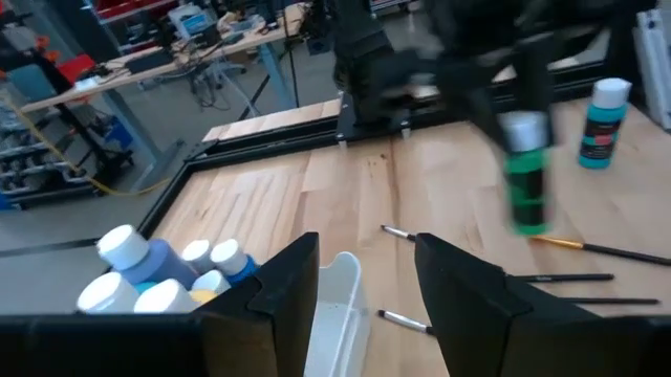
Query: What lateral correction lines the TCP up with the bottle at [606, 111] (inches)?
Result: Best guess: 10.6 in to the right.
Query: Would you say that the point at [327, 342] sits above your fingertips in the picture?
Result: No.
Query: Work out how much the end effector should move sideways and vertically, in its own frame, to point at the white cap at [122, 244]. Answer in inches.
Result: Go 6.6 in to the left and 2.5 in down.
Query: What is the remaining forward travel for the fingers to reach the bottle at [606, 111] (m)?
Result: Roughly 0.263 m.
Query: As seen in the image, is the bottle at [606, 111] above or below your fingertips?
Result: The bottle at [606, 111] appears above the fingertips in the image.
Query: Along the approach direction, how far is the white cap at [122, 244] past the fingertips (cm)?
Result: The white cap at [122, 244]: 11.9 cm.
